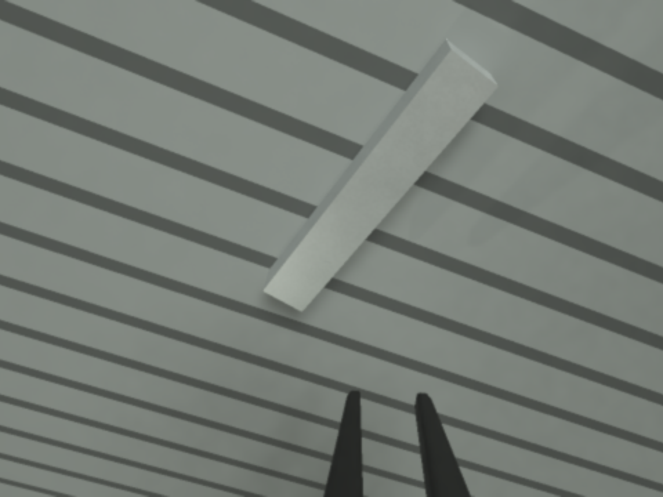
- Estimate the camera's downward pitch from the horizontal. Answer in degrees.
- 55°.
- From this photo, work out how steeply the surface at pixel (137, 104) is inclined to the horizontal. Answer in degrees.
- 0°.
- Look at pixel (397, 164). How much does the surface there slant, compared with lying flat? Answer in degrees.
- 0°.
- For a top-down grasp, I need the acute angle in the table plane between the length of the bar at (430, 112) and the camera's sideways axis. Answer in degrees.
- 56°.
